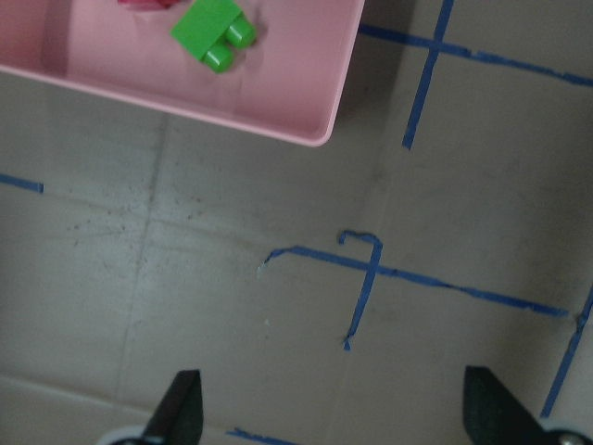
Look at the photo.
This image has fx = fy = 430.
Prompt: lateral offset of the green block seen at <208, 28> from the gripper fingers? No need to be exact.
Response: For the green block seen at <208, 28>: 96 mm to the left.

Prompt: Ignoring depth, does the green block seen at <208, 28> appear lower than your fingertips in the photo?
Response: No.

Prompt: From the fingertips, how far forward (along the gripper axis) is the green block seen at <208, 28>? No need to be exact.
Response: Approx. 264 mm.

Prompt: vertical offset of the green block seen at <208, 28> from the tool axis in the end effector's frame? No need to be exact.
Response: Nudge it 210 mm up.

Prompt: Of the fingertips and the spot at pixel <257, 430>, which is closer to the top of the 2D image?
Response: The fingertips are nearer the top of the 2D image than the spot at pixel <257, 430>.

